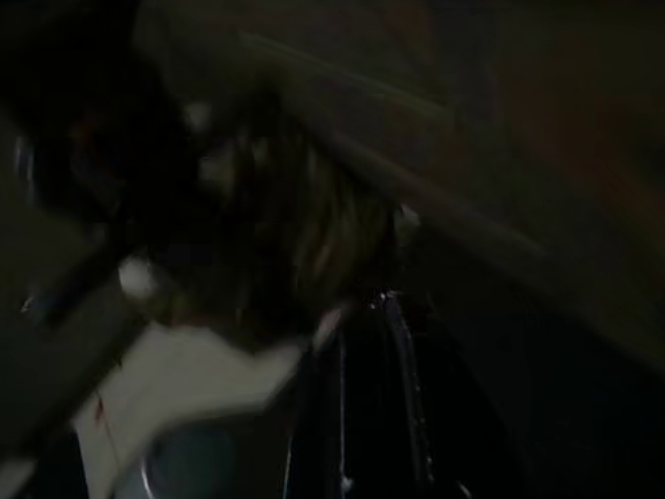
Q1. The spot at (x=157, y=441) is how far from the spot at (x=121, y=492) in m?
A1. 0.038m.

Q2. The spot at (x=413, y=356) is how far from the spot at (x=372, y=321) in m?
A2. 0.011m.

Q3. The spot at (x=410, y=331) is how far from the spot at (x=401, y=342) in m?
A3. 0.003m.

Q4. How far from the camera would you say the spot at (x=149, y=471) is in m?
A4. 0.361m.

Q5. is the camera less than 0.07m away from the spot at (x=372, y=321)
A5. No.

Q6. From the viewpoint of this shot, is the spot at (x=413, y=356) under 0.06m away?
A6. No.

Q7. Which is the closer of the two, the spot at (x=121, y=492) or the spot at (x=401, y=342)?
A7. The spot at (x=401, y=342).

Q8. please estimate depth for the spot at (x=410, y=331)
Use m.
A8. 0.088m.

